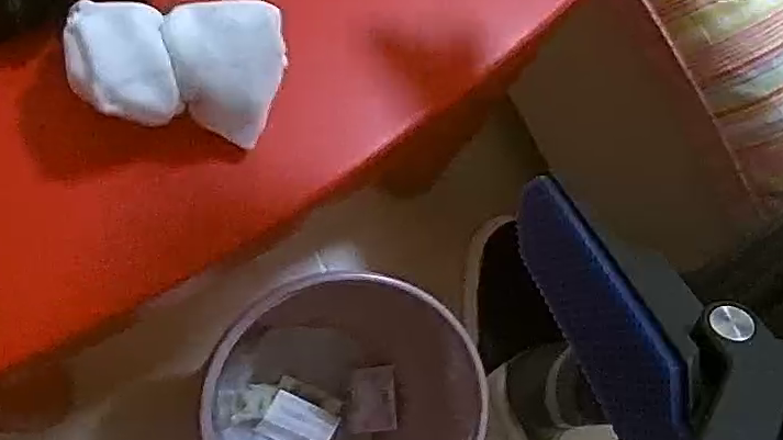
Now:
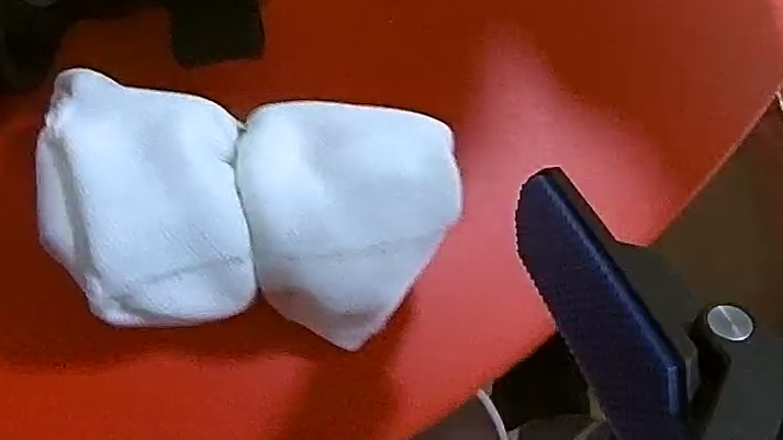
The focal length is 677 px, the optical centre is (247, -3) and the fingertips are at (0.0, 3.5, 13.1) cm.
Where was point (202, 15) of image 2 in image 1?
out of view
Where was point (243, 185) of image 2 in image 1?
[165, 36]
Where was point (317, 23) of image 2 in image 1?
out of view
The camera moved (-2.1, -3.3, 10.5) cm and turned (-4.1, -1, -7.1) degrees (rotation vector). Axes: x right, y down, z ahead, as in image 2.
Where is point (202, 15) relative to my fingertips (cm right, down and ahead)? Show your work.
Same point in image 1: out of view, so can't triangulate
Estimated depth ≈ 11.4 cm
Right of the camera = (x - centre x) × depth / focal length = (202 - 247) × 11.4 / 677 = -0.8 cm
Down from the camera = (y - centre y) × depth / focal length = (15 - (-3)) × 11.4 / 677 = 0.3 cm
Offset = (right, down, depth) - fingertips = (-0.8, 0.3, 11.4) - (0.0, 3.5, 13.1) = (-0.8, -3.2, -1.7) cm
Would the fingertips close on that exact spot? no
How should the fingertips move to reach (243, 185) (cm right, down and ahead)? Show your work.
Same point in image 1: (165, 36)
Lens distortion: small
Corrected for the turn = (165, 36) rotated by (4.1, 1, 7.1) degrees = (176, -22)
Shift in y = -22 - 185 = -207 px
Pixels from centre = -22 - (-3) = -19 px
Depth = (focal length × move down - pixels from centre × move ahead) / shift = (677 × (-3.3) - (-19) × 10.5) / (-207) = (-2234.1 - (-199.5)) / (-207) = -2034.6 / (-207) = 9.8 cm
Right of the camera = (x - centre x) × depth / focal length = (243 - 247) × 9.8 / 677 = -0.1 cm
Down from the camera = (y - centre y) × depth / focal length = (185 - (-3)) × 9.8 / 677 = 2.7 cm
Offset = (right, down, depth) - fingertips = (-0.1, 2.7, 9.8) - (0.0, 3.5, 13.1) = (-0.1, -0.8, -3.3) cm
Would the fingertips close on that exact spot? maybe
